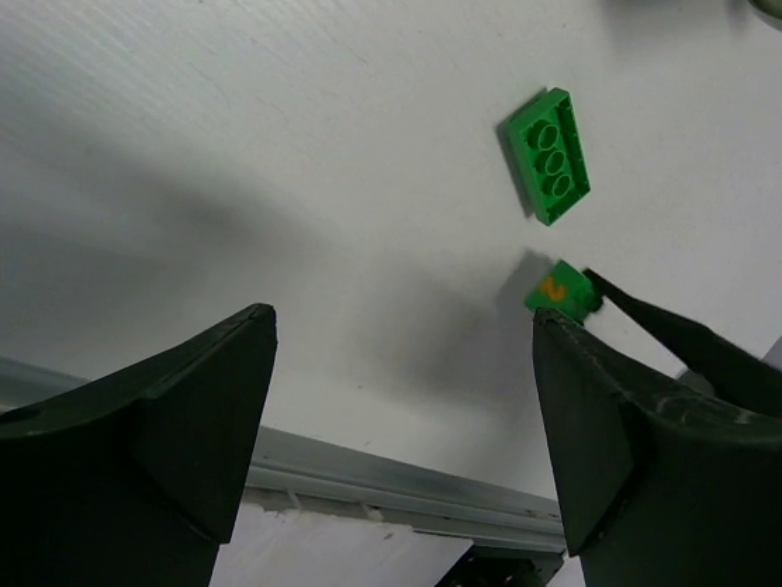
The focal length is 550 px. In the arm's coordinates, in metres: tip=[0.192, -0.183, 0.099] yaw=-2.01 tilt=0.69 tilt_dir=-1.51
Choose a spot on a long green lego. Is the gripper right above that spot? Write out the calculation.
Long green lego: pixel (542, 134)
Spot straight below the gripper: (274, 200)
Error right in the picture ≈ 0.123 m
Error up in the picture ≈ 0.005 m
Picture right, in the arm's axes = (cos(yaw), sin(yaw)) = (cos(-2.01), sin(-2.01)) = (-0.425, -0.905)
Picture up, in the arm's axes = (-sin(yaw), cos(yaw)) = (0.905, -0.425)
Move = error right × picture right + error up × picture up = 0.123 × (-0.425, -0.905) + 0.005 × (0.905, -0.425) = (-0.048, -0.113) m
New position = tip + move = (0.192, -0.183) + (-0.048, -0.113) = (0.144, -0.296) m
Distance to move = √((-0.048)² + (-0.113)²) = 0.123 m
Lined up (within 0.02 m)? 0.123 ≥ 0.02, so no
